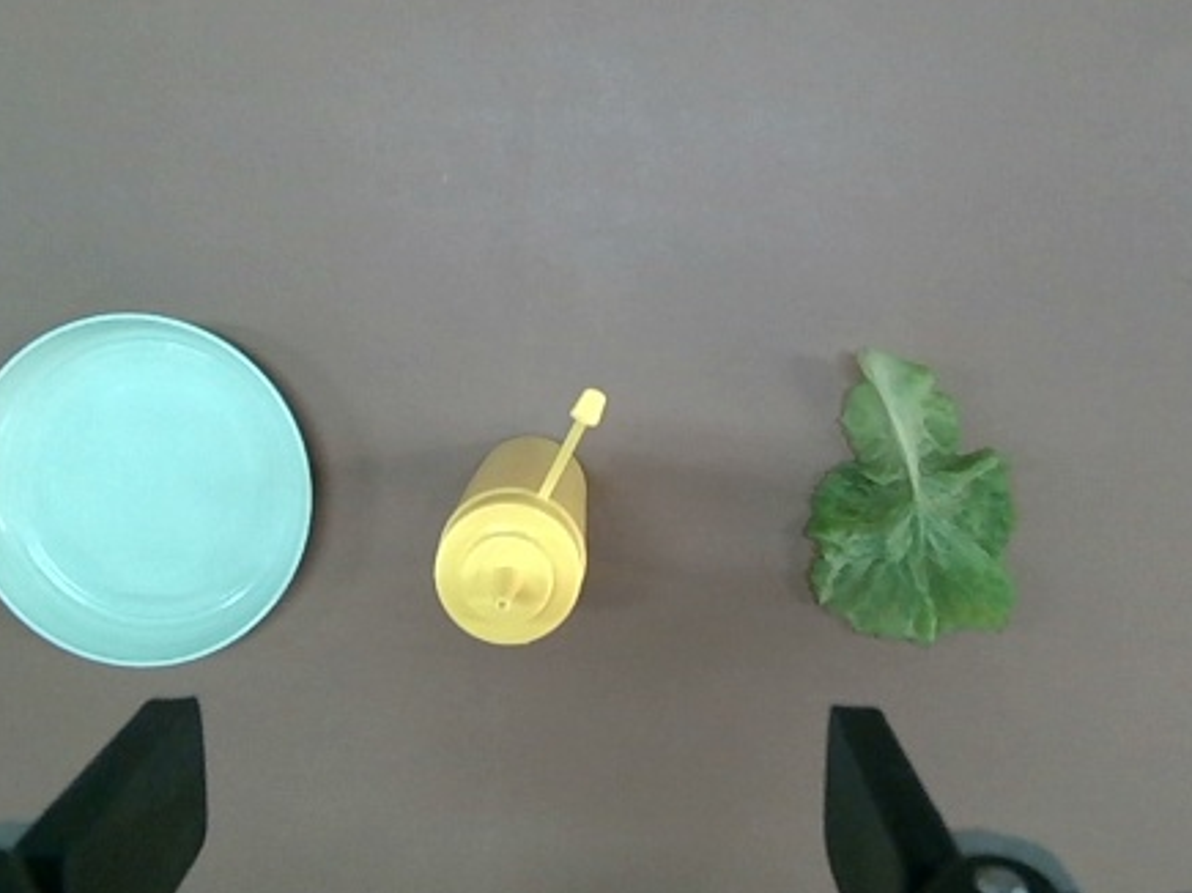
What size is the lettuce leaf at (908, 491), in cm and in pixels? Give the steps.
Actual size ≈ 15.3 cm
Endpoints: (905, 362), (913, 638)
Size in the image = √((913 - 905)² + (638 - 362)²) = 276 px
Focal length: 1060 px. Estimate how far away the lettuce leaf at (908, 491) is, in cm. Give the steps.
Depth = focal length · actual size / size in the image = 1060 · 15.3 / 276 = 58.8 cm
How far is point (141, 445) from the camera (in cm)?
59.6
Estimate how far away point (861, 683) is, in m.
0.605
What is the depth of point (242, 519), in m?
0.597
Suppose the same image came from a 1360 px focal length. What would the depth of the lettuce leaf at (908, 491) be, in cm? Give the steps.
Depth = focal length · actual size / size in the image = 1360 · 15.3 / 276 = 75.4 cm
